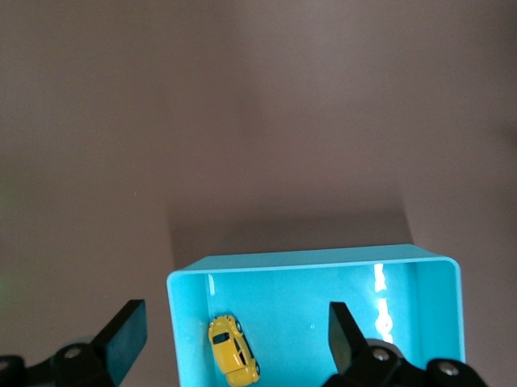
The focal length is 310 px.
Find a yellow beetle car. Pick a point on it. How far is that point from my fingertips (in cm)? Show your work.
Where the fingertips would meet: at (239, 308), depth ≈ 16.4 cm
Yellow beetle car: at (236, 360), depth ≈ 43.1 cm
Forward = object depth - fingertip depth = 43.1 - 16.4 = 26.7 cm
Right of the fingertips ≈ -2.3 cm
Down from the fingertips ≈ 17.1 cm
Total distance = √(forward² + right² + down²) = √(26.7² + (-2.3)² + 17.1²) = 31.8 cm
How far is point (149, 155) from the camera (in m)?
0.463
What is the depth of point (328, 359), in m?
0.448
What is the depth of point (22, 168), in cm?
49.4
